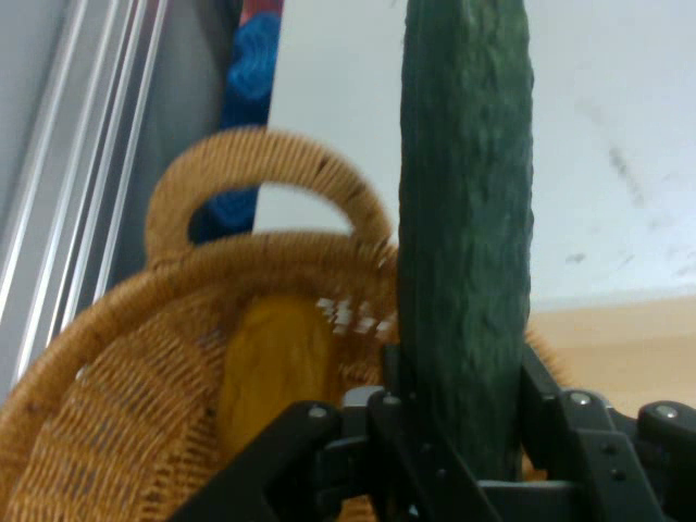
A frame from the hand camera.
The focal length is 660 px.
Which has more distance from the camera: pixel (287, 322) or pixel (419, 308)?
pixel (287, 322)
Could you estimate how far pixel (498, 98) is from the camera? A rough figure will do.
14cm
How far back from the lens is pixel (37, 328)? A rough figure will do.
45cm
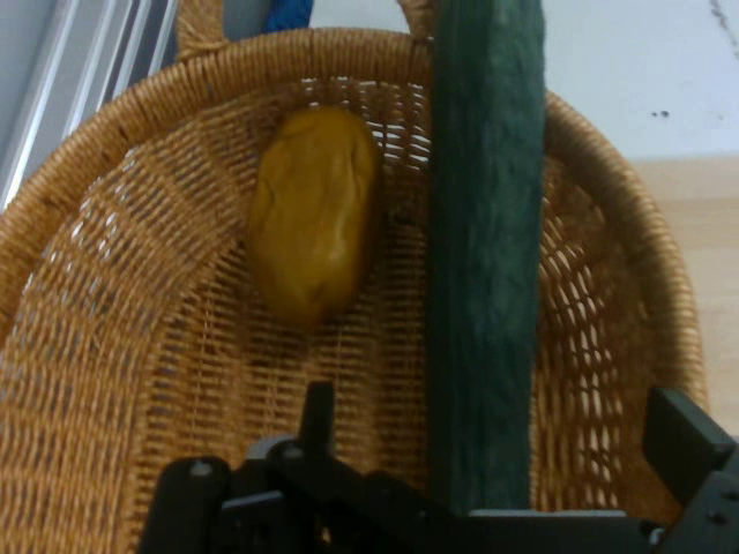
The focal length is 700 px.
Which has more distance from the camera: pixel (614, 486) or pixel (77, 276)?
pixel (77, 276)
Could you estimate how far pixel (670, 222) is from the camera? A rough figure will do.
31cm
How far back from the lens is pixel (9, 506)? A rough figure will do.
27cm
